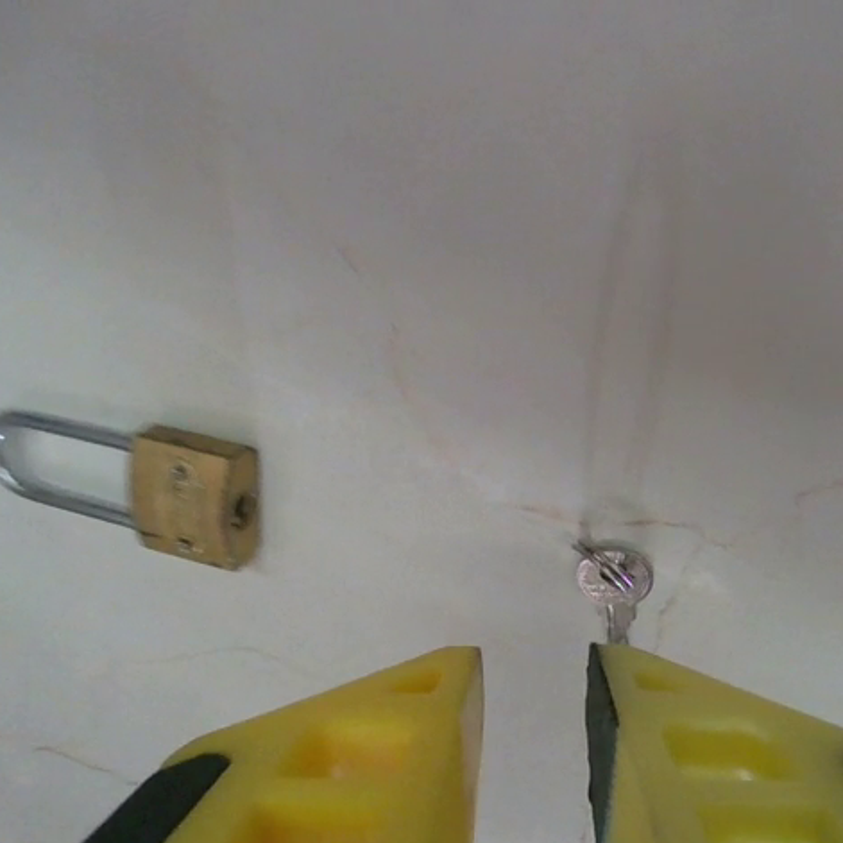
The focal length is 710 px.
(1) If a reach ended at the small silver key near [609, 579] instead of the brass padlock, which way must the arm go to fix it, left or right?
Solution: left
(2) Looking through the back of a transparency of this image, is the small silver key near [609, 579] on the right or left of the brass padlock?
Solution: left
